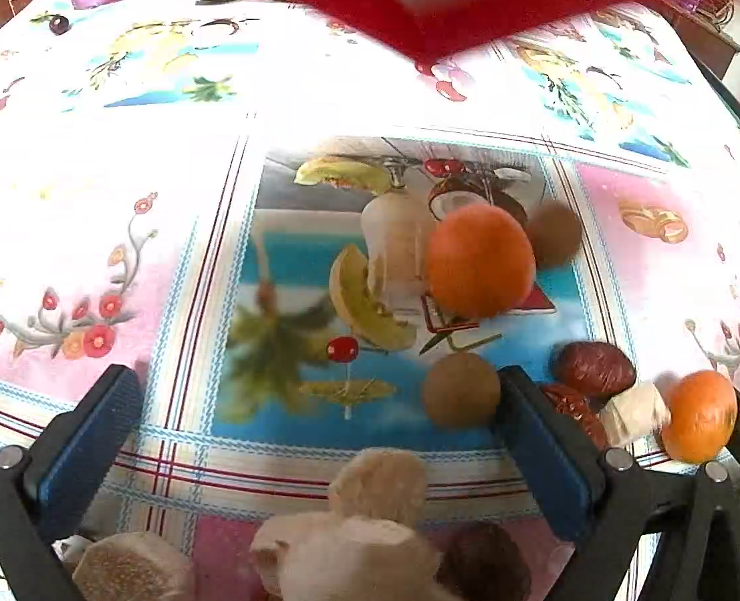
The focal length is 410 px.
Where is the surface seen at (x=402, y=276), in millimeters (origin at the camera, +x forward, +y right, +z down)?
(136, 11, -8)

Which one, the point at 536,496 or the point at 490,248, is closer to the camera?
the point at 536,496

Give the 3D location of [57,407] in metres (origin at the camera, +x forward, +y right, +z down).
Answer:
(0.097, -0.094, 0.037)

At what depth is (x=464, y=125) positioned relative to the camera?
7.14 inches

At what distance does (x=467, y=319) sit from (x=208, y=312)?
0.270 feet

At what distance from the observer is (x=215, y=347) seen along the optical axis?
0.380 feet

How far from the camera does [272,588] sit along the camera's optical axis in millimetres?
76

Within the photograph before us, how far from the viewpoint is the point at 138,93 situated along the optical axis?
0.172 meters

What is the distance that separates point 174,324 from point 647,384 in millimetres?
150

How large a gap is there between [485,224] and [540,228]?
0.142ft

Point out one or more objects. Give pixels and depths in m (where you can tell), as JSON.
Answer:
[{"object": "patterned tablecloth", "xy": [51, 230], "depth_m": 0.126}, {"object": "brown round fruit", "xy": [556, 233], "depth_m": 0.140}, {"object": "large orange", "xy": [479, 260], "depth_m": 0.111}, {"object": "round slice", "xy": [135, 583], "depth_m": 0.061}, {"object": "small orange", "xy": [700, 417]}, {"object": "white chunk", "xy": [636, 411], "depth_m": 0.101}]

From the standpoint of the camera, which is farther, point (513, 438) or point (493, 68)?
point (493, 68)

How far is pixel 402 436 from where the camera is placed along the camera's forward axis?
0.363ft

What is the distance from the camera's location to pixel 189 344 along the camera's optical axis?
115 millimetres

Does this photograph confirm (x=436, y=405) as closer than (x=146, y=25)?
Yes

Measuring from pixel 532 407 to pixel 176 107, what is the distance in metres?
0.194

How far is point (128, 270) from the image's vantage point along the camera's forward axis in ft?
0.405

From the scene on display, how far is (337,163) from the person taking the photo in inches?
6.21
